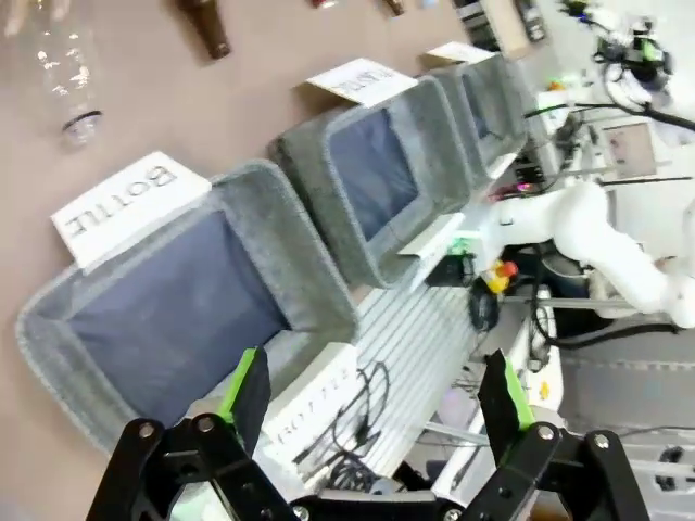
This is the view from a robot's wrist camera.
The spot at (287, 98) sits 45.1 cm from the camera.
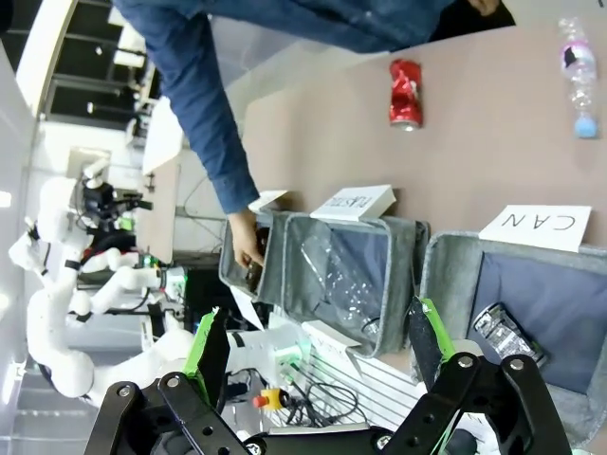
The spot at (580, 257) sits 30.1 cm from the camera.
